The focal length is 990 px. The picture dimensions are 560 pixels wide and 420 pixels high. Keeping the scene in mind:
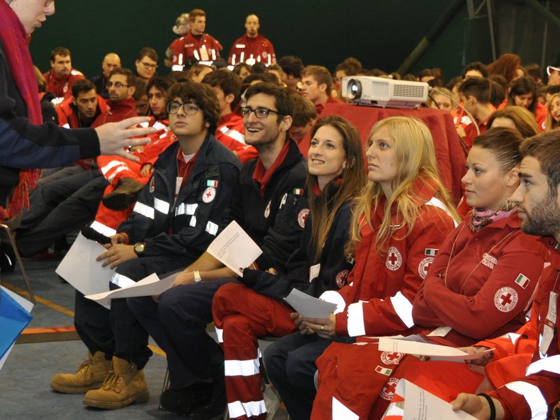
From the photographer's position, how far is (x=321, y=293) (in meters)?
3.98

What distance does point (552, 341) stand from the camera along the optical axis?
2.67 m

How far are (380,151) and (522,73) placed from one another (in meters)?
6.65

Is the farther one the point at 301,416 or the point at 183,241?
the point at 183,241

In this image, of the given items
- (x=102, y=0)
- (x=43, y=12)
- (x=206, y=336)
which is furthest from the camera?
(x=102, y=0)

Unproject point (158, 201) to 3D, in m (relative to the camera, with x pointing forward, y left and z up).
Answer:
(4.94, 0.59, 0.04)

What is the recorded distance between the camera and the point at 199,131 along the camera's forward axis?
4806 millimetres

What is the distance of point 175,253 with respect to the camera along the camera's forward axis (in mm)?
4770

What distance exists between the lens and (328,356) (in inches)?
136

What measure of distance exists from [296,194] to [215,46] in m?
9.96

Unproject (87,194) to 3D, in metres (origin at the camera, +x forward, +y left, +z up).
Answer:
(7.55, 1.44, 0.11)

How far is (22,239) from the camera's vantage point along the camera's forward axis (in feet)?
25.1

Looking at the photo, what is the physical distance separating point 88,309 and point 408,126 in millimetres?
1987

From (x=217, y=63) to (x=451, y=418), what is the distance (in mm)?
9449

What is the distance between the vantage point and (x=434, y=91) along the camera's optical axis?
7.11 meters

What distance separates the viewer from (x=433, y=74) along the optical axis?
10991 millimetres

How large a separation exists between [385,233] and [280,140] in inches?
43.4

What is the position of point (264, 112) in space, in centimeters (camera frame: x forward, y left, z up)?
(453, 7, 44)

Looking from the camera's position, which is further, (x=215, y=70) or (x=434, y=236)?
(x=215, y=70)

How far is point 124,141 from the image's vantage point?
9.39 feet

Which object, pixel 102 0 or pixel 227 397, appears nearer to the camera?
pixel 227 397

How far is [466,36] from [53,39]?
285 inches

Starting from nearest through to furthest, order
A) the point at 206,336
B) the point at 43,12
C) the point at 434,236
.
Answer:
the point at 43,12
the point at 434,236
the point at 206,336
